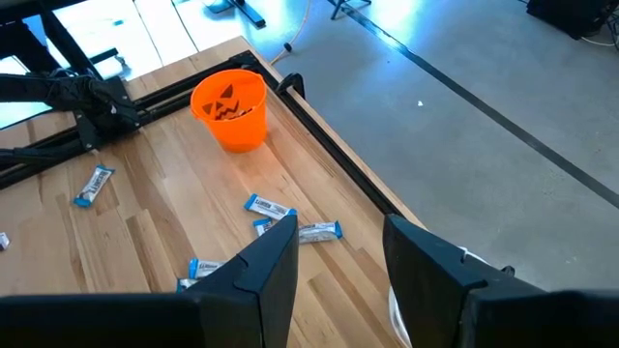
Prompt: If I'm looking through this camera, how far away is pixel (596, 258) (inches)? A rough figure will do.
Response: 54 inches.

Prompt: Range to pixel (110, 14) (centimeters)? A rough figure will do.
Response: 264 centimeters.

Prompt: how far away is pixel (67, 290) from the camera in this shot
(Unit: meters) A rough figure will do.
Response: 0.52 meters.

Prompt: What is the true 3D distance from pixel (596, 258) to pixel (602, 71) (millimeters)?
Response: 1392 millimeters.

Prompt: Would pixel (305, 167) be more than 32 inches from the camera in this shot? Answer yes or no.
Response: No.

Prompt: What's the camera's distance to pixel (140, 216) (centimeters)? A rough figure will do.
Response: 60 centimeters.

